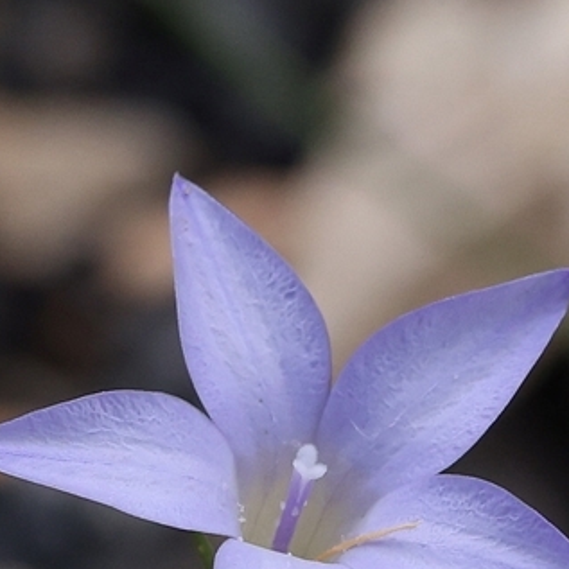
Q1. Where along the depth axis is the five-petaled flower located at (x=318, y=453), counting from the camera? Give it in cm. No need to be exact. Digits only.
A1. 10

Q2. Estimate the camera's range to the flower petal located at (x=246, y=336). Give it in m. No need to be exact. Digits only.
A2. 0.10

